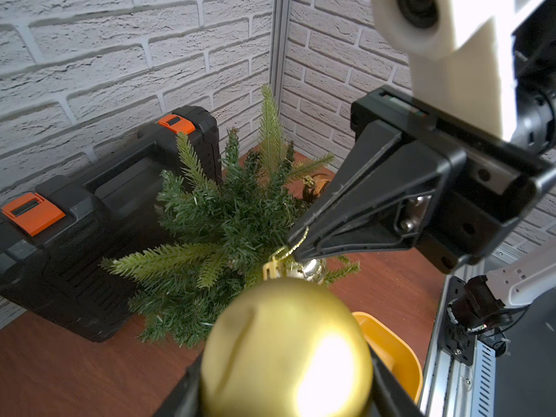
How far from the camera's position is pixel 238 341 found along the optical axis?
0.228ft

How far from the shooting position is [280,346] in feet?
0.215

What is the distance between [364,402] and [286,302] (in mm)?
35

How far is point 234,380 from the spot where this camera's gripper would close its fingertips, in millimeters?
35

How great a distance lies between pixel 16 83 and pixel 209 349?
50.0 centimetres

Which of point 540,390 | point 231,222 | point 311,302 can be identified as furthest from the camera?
point 540,390

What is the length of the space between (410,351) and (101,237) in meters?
0.549

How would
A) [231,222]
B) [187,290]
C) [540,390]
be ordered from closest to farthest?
1. [231,222]
2. [187,290]
3. [540,390]

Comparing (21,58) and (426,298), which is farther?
(426,298)

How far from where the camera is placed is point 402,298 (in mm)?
563

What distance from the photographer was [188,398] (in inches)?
2.62

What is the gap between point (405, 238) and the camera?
0.146 m

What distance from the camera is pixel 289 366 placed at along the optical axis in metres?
0.063

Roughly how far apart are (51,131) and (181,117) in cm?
21.1

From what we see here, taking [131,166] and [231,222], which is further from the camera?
[131,166]

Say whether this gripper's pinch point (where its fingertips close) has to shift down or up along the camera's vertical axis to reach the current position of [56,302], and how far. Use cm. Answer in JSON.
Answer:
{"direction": "down", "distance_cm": 6.0}

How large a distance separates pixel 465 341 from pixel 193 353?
0.586 metres

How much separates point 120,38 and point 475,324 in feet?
2.887

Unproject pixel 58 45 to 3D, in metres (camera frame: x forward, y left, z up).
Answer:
(0.382, 0.334, 0.234)

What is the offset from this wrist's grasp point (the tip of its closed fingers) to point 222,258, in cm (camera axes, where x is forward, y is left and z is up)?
(12.2, 5.4, 1.0)

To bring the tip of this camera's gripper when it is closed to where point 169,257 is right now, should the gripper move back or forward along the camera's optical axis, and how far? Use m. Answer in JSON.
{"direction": "forward", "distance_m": 0.095}

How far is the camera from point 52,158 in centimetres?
42.9

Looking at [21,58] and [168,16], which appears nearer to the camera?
[21,58]

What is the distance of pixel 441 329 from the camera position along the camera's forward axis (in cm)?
51.8

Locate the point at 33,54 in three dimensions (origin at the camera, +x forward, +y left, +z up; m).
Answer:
(0.363, 0.353, 0.209)

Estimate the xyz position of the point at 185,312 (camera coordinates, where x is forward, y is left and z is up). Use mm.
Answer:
(264, 102, -109)

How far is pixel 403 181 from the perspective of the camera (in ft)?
0.368
